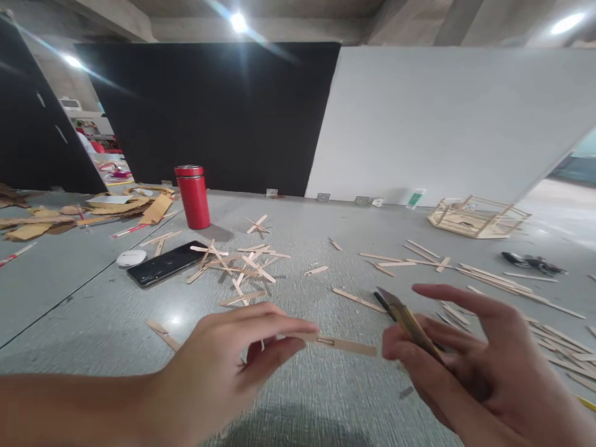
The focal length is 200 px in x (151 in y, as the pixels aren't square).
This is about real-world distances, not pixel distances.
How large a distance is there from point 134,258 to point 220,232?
8.68 inches

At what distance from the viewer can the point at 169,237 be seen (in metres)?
0.476

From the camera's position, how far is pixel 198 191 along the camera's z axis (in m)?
0.471

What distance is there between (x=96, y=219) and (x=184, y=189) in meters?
0.325

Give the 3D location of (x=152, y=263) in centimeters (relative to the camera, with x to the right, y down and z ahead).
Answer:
(-30.6, 11.2, 37.7)

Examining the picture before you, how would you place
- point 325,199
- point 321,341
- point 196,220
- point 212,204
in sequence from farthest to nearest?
point 325,199 → point 212,204 → point 196,220 → point 321,341

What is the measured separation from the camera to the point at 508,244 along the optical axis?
0.703m

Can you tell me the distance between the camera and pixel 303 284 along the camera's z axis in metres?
0.406

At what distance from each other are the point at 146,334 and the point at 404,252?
591 mm

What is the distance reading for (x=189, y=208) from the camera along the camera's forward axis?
19.37 inches

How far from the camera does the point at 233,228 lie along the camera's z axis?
22.41 inches

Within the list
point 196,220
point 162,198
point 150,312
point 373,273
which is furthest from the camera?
point 162,198

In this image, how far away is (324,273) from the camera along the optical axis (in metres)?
0.449

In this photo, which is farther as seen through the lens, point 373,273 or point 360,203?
point 360,203

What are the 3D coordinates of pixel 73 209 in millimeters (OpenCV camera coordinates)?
(-700, -58, 512)

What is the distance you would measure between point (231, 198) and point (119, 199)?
1.322 feet

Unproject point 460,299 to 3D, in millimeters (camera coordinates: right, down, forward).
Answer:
(105, 66, 156)

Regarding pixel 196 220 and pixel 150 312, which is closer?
pixel 150 312

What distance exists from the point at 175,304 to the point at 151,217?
1.258 ft

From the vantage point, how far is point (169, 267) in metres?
0.374

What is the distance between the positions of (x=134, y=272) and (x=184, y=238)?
159 millimetres

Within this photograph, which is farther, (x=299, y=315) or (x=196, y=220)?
(x=196, y=220)

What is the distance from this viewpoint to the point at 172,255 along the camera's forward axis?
1.342 ft
